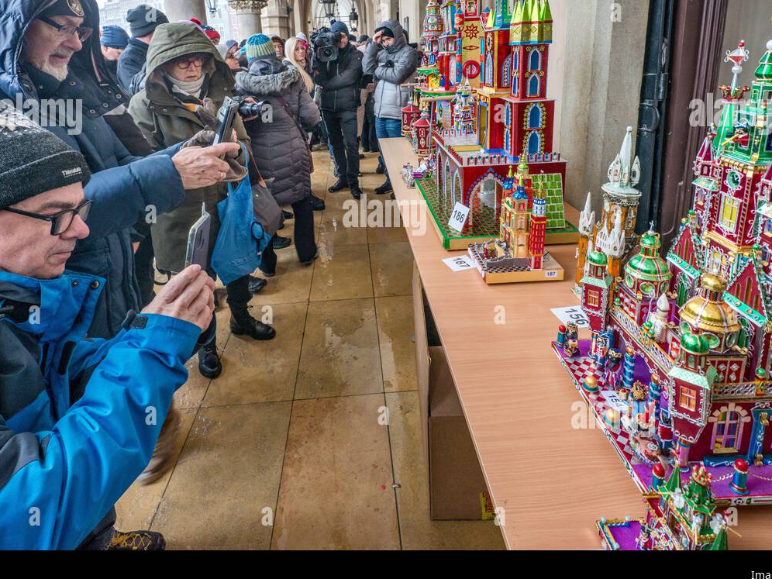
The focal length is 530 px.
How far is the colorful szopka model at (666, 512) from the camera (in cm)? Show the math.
Edge pixels: (602, 519), (736, 518)
Physical span ≈ 25.4 cm
Span in the image = √((736 − 602)² + (519 − 518)²) = 134 px
Distance = focal length × physical span / span in the image = 530 × 25.4 / 134 = 100.5 cm
